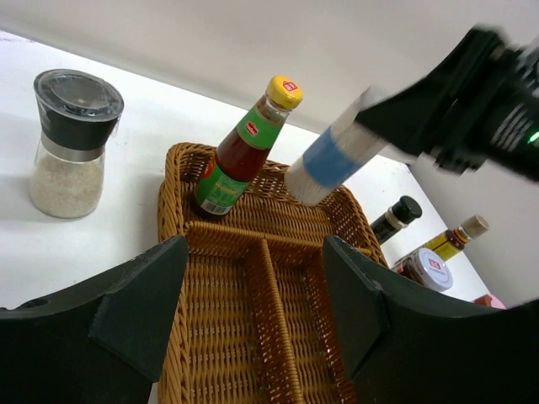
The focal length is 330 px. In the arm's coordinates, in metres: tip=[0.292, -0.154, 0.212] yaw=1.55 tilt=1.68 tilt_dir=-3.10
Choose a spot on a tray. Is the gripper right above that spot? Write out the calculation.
Tray: at (253, 337)
Spot straight below the gripper: (140, 377)
Error right in the image ~ 0.101 m
Error up in the image ~ 0.055 m
Image right, in the arm's axes = (cos(yaw), sin(yaw)) = (cos(1.55), sin(1.55)) = (0.021, 1.000)
Image up, in the arm's axes = (-sin(yaw), cos(yaw)) = (-1.000, 0.021)
Move = error right * image right + error up * image up = 0.101 * (0.021, 1.000) + 0.055 * (-1.000, 0.021) = (-0.053, 0.102) m
Target = tip + move = (0.292, -0.154) + (-0.053, 0.102) = (0.239, -0.052) m
Length of the move = sqrt((-0.053)**2 + 0.102**2) = 0.115 m
Lined up (within 0.02 m)? 0.115 >= 0.02, so no
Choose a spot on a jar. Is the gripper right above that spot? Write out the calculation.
Jar: at (79, 105)
Spot straight below the gripper: (140, 377)
Error right in the image ~ -0.118 m
Error up in the image ~ 0.133 m
Image right, in the arm's axes = (cos(yaw), sin(yaw)) = (cos(1.55), sin(1.55)) = (0.021, 1.000)
Image up, in the arm's axes = (-sin(yaw), cos(yaw)) = (-1.000, 0.021)
Move = error right * image right + error up * image up = -0.118 * (0.021, 1.000) + 0.133 * (-1.000, 0.021) = (-0.135, -0.115) m
Target = tip + move = (0.292, -0.154) + (-0.135, -0.115) = (0.157, -0.269) m
Length of the move = sqrt((-0.135)**2 + (-0.115)**2) = 0.177 m
Lined up (within 0.02 m)? 0.177 >= 0.02, so no
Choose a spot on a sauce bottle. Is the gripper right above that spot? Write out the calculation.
Sauce bottle: at (238, 160)
Spot straight below the gripper: (140, 377)
Error right in the image ~ 0.021 m
Error up in the image ~ 0.177 m
Image right, in the arm's axes = (cos(yaw), sin(yaw)) = (cos(1.55), sin(1.55)) = (0.021, 1.000)
Image up, in the arm's axes = (-sin(yaw), cos(yaw)) = (-1.000, 0.021)
Move = error right * image right + error up * image up = 0.021 * (0.021, 1.000) + 0.177 * (-1.000, 0.021) = (-0.177, 0.025) m
Target = tip + move = (0.292, -0.154) + (-0.177, 0.025) = (0.115, -0.129) m
Length of the move = sqrt((-0.177)**2 + 0.025**2) = 0.179 m
Lined up (within 0.02 m)? 0.179 >= 0.02, so no
